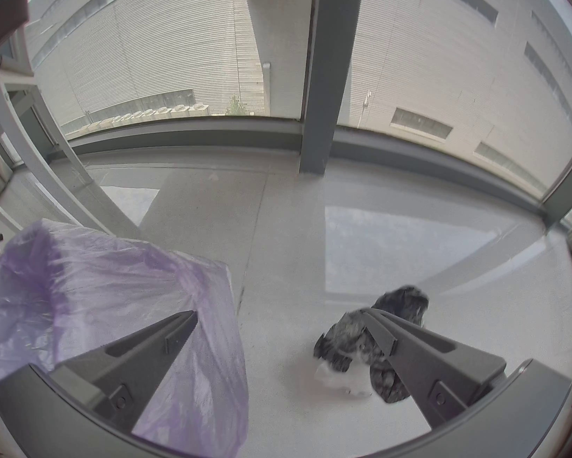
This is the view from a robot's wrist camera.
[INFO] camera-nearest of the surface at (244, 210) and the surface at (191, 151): The surface at (244, 210)
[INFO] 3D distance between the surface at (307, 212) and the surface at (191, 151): 406 mm
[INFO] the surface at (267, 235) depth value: 353 mm
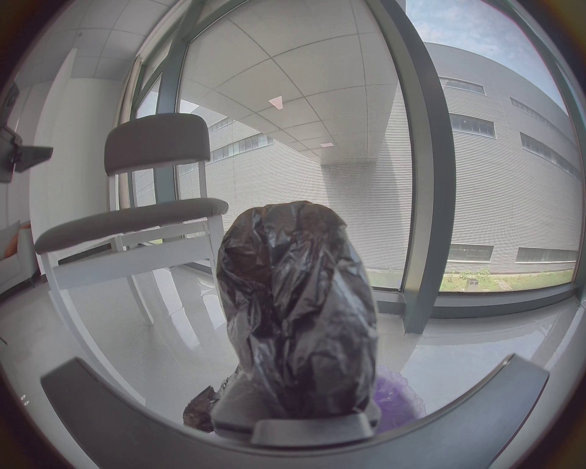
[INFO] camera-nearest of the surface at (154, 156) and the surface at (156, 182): The surface at (154, 156)
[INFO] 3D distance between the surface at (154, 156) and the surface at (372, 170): 759 mm
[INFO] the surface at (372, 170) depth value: 510 mm
